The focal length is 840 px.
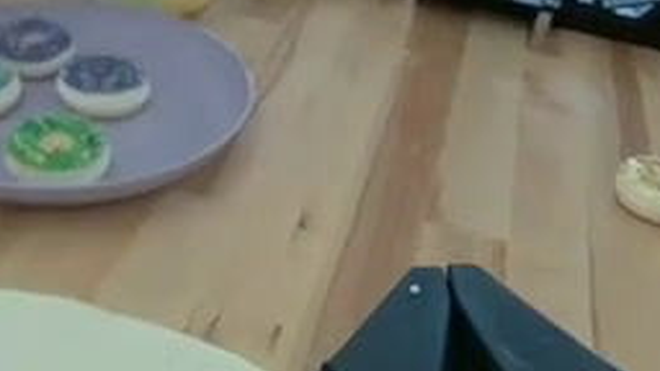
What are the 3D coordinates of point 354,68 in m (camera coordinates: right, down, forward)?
(0.017, -0.079, 0.562)

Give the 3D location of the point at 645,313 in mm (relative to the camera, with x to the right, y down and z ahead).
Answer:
(153, 62, 399)

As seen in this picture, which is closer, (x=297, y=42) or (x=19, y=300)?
(x=19, y=300)

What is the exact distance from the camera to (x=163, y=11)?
0.58m

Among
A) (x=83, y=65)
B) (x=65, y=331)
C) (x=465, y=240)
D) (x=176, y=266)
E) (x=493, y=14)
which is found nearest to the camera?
(x=65, y=331)

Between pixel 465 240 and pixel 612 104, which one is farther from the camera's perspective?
pixel 612 104

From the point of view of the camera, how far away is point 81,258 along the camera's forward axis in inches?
14.87

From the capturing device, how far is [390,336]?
0.270ft

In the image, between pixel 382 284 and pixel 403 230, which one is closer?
pixel 382 284

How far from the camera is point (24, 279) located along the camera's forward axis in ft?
1.19

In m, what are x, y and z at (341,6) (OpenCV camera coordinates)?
(0.009, -0.138, 0.639)

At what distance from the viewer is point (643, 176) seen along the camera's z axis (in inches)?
18.50

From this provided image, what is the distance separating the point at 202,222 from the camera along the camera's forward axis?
40.9 centimetres

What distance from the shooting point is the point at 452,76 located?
0.57m

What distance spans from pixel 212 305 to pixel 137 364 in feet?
0.15

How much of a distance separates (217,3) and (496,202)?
27.1cm

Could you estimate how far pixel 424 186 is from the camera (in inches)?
18.09

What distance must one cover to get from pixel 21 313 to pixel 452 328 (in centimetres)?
29.4

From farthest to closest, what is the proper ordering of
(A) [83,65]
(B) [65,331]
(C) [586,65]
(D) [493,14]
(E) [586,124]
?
(D) [493,14]
(C) [586,65]
(E) [586,124]
(A) [83,65]
(B) [65,331]

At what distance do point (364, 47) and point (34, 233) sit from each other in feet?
0.92

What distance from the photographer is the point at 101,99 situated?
1.490 ft

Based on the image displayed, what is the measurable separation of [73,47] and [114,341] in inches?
8.90

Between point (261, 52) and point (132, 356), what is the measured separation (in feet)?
0.91
